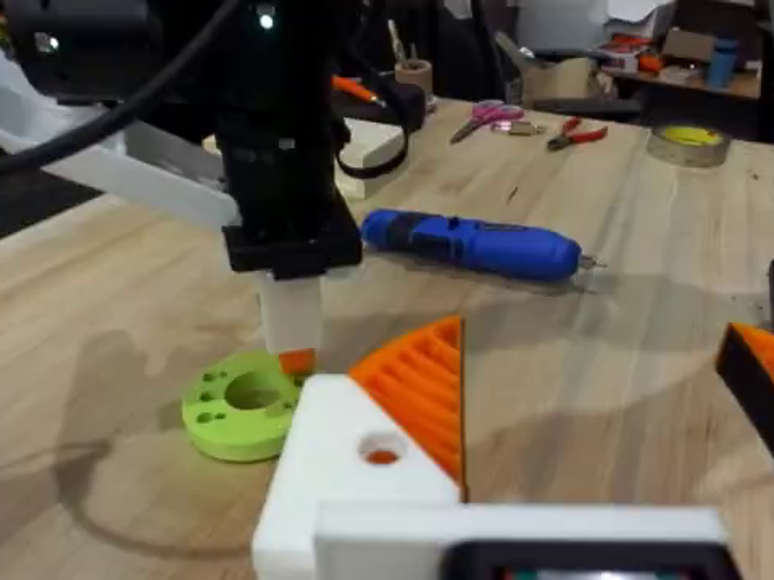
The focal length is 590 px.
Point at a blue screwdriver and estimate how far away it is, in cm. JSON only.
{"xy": [473, 242], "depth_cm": 52.2}
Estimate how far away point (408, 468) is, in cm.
13.0
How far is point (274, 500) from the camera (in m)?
0.118
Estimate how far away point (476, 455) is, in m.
0.364
